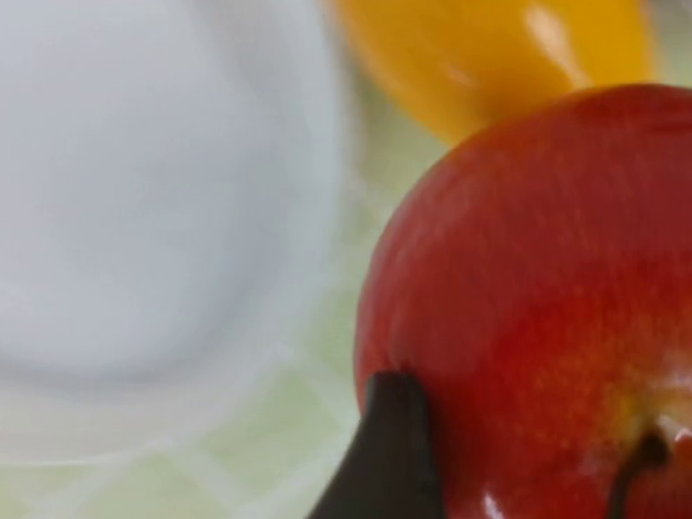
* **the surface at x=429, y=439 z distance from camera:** 4 in.
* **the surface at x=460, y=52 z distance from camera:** 7 in.
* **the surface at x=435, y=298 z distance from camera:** 5 in.
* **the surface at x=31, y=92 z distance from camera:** 10 in.
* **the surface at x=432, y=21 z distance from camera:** 7 in.
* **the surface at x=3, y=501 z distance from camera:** 11 in.
